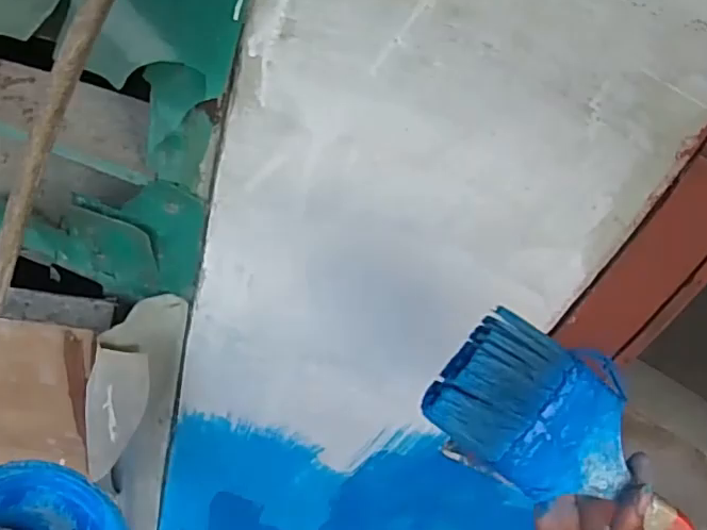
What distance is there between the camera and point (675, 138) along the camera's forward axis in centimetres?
30.7

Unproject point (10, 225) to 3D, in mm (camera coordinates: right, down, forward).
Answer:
(-87, -13, 153)

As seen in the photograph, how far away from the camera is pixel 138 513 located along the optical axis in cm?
86.6

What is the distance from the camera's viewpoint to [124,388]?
1.656 ft

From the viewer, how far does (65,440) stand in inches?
24.94

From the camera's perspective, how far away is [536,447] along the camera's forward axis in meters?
0.28

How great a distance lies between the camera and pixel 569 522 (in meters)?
0.31

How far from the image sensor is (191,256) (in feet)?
1.56

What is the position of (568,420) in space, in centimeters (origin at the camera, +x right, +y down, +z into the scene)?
(10.1, 6.7, 28.5)

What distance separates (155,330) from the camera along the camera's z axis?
54.5cm

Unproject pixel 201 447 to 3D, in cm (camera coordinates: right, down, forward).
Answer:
(-15.9, 19.1, 65.7)

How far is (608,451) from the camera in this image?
0.29 meters
